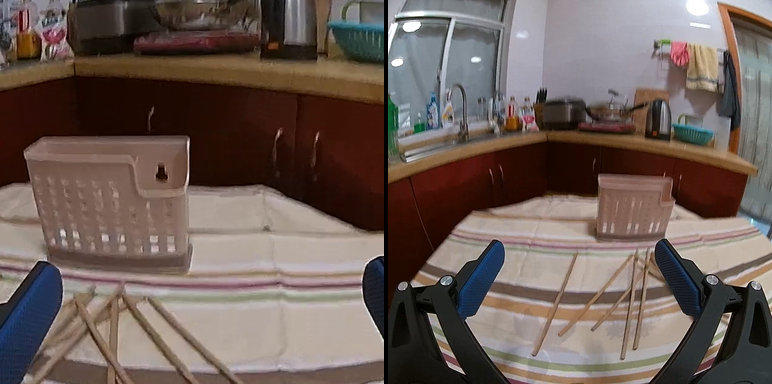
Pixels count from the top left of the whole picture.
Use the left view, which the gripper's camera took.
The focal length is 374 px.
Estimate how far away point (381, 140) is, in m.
0.637
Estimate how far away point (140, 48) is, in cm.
105.5
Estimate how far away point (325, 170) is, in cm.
72.0
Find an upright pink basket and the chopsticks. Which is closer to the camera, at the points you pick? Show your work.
Upright pink basket: at (112, 204), depth ≈ 38.9 cm
Chopsticks: at (175, 358), depth ≈ 29.4 cm
Depths: 29.4 < 38.9
Answer: chopsticks
